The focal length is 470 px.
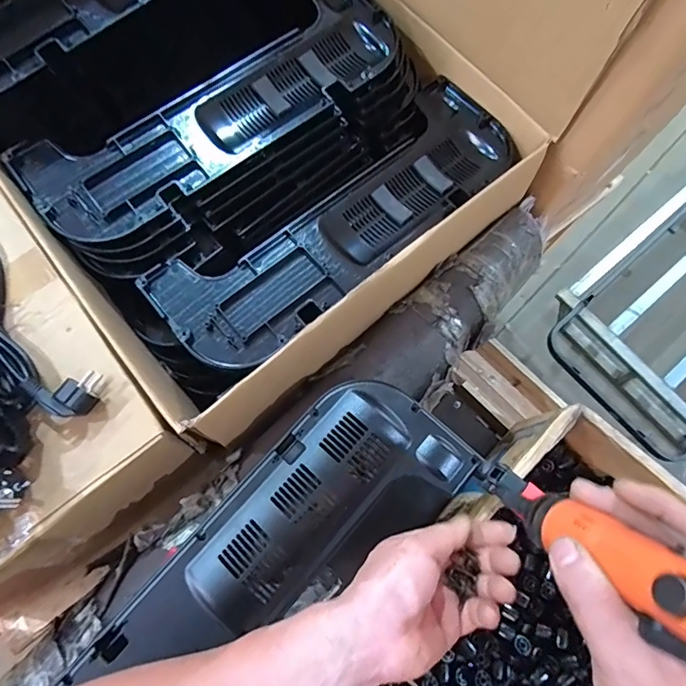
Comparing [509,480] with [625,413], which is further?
[625,413]

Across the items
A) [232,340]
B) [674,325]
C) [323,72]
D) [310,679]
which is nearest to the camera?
[310,679]

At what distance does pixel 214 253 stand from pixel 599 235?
1513 millimetres

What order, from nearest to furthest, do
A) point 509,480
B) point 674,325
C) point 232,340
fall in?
point 509,480 < point 232,340 < point 674,325

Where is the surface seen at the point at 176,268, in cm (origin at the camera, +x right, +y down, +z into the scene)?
(-19.4, -8.7, 54.4)

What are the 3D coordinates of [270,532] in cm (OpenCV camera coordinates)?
(-7.0, 18.3, 45.2)

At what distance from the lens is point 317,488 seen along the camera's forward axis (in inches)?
18.32

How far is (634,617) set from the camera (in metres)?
0.248

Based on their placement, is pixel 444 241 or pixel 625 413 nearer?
pixel 444 241

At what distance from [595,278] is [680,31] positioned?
1.132 meters

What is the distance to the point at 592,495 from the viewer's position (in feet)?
1.012

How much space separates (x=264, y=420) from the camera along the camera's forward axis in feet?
1.842

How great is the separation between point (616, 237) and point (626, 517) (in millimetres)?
1588

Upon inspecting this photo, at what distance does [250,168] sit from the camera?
547 mm

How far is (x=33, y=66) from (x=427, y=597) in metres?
0.637

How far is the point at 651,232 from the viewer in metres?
1.490

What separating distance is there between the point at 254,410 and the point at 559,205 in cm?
52.3

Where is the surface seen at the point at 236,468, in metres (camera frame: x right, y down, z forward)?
(-0.119, 0.142, 0.527)

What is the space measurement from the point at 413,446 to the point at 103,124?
531 mm

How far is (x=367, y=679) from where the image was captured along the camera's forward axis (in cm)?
32.6

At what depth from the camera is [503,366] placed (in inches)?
31.13

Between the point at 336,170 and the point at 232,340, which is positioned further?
the point at 336,170

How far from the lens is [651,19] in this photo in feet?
1.413
